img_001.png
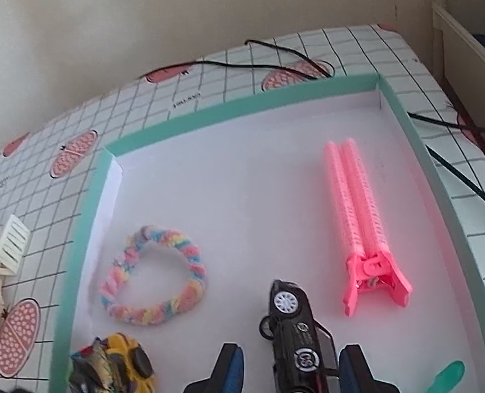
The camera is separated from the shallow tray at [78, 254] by 8.6 inches.
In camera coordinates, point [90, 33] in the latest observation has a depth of 17.4 inches.
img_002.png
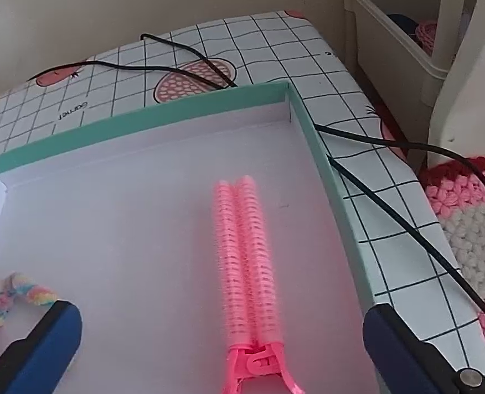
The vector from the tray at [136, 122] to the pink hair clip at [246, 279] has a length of 5.0 inches.
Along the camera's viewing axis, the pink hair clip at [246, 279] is 5.4 inches out.
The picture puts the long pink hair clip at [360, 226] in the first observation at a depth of 6.5 inches.
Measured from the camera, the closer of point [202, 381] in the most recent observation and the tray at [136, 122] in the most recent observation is point [202, 381] in the most recent observation.
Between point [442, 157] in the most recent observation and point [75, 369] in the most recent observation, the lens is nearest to point [75, 369] in the most recent observation.
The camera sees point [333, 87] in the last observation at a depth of 9.5 inches.
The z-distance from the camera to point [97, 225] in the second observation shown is 7.4 inches.
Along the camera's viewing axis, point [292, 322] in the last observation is 5.7 inches out.
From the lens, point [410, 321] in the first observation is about 5.8 inches away.
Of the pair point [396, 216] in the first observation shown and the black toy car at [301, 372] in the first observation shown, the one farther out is point [396, 216] in the first observation shown.
